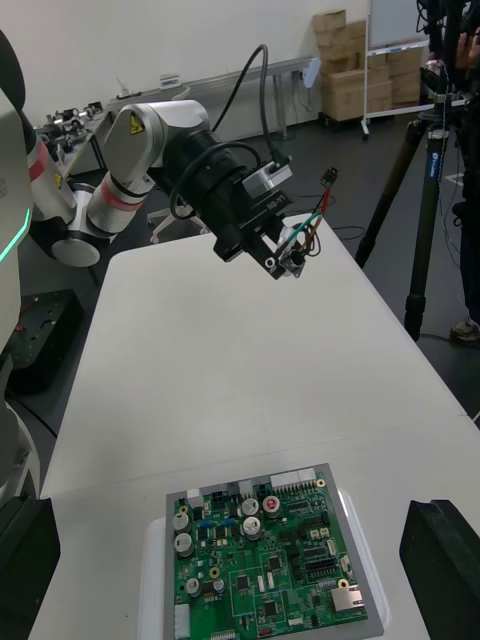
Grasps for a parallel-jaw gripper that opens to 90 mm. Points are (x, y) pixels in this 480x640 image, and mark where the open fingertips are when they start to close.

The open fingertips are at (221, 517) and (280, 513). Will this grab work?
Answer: No

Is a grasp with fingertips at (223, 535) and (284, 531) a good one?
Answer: Yes

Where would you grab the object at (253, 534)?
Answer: [[253, 483], [254, 566]]

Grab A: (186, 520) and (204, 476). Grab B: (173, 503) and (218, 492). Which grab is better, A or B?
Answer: B

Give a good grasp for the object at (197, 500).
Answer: [[180, 501], [211, 498]]

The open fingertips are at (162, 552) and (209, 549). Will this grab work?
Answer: Yes

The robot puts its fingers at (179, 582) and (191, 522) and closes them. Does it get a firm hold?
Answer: No

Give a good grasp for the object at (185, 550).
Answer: [[170, 550], [201, 548]]

